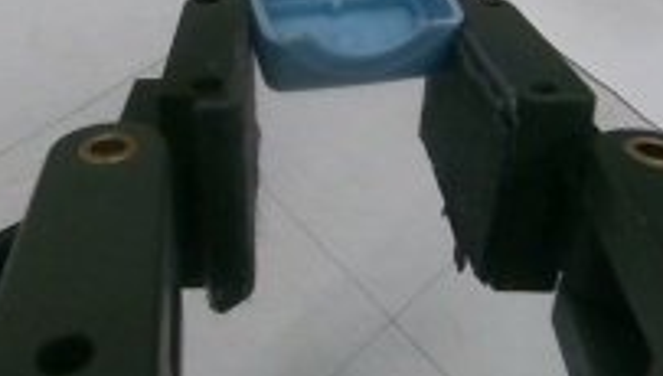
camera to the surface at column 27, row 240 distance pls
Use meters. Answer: 0.065 meters
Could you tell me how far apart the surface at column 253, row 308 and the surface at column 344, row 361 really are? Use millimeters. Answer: 23 millimeters
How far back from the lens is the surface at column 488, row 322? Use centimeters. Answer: 16.9 centimeters
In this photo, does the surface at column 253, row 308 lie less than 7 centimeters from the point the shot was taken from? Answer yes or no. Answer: No
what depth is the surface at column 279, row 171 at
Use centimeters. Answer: 18.0 centimeters
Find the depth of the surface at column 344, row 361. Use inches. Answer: 6.3 inches
